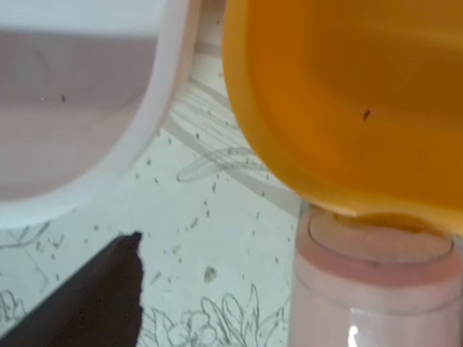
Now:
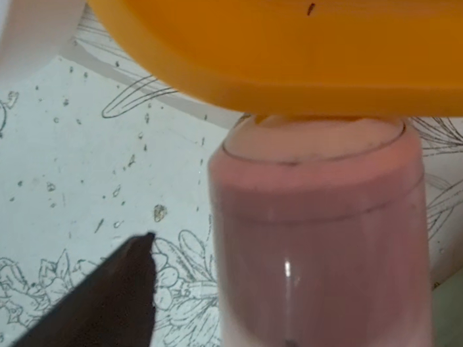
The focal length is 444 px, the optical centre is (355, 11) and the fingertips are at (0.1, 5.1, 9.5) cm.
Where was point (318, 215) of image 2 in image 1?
[392, 310]
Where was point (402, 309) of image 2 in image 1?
out of view
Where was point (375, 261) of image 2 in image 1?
out of view
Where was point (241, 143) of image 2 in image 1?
[328, 236]
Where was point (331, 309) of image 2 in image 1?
out of view
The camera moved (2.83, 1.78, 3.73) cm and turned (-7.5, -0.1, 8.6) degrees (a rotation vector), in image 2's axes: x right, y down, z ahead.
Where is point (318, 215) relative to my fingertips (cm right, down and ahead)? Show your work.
In image 1: (392, 310)
Lens distortion: small
Corrected for the turn = (392, 310) rotated by (7.5, 0.1, -8.6) degrees = (427, 224)
Shift in x = 427 - 318 = 109 px
Pixels from centre = 427 - 355 = 72 px
Depth = (focal length · move right - pixels from centre · move ahead) / shift = (444 · 2.83 - 72 · 3.73) / 109 = (1256.52 - 268.56) / 109 = 987.96 / 109 = 9.1 cm
Right of the camera ≈ -0.8 cm
Down from the camera ≈ 3.9 cm
Offset = (right, down, depth) - fingertips = (-0.8, 3.9, 9.1) - (0.1, 5.1, 9.5) = (-0.9, -1.2, -0.4) cm
Between the fingers? maybe
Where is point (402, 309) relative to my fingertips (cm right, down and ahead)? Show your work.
In image 1: out of view, so can't triangulate
Depth ≈ 10.2 cm
Right of the camera ≈ 1.1 cm
Down from the camera ≈ 6.4 cm
Offset = (right, down, depth) - fingertips = (1.1, 6.4, 10.2) - (0.1, 5.1, 9.5) = (1.0, 1.3, 0.7) cm
Between the fingers? maybe
